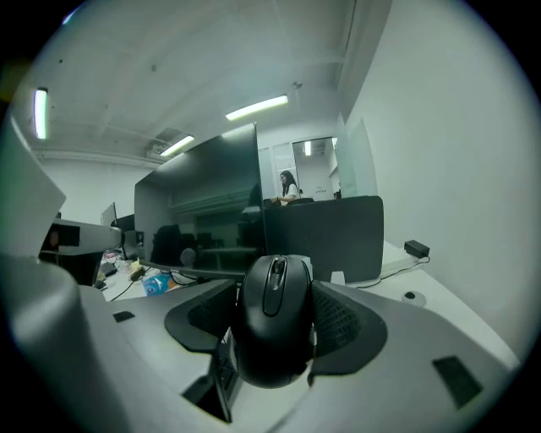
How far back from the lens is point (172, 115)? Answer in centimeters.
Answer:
The depth is 224.1 cm.
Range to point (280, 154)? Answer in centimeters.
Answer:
I'd say 288.8 cm.
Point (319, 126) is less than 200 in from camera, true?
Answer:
Yes
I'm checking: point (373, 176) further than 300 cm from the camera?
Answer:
No
